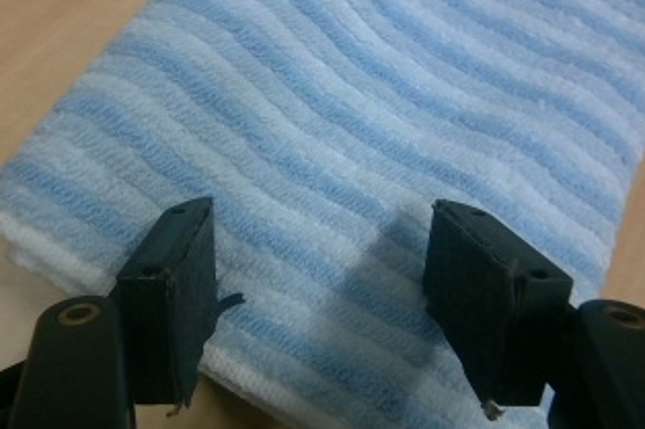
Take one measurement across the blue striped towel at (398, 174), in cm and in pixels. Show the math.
Real span ≈ 14.6 cm
Endpoints: (91, 70), (611, 246)
Apparent span = √((611 − 91)² + (246 − 70)²) = 549 px
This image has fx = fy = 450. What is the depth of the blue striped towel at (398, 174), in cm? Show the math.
Depth = focal length × real span ÷ apparent span = 450 × 14.6 ÷ 549 = 12.0 cm
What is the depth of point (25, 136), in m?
0.118
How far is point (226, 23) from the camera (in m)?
0.130
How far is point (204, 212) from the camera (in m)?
0.090
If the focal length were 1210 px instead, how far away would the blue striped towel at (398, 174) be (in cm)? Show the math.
Depth = focal length × real span ÷ apparent span = 1210 × 14.6 ÷ 549 = 32.2 cm
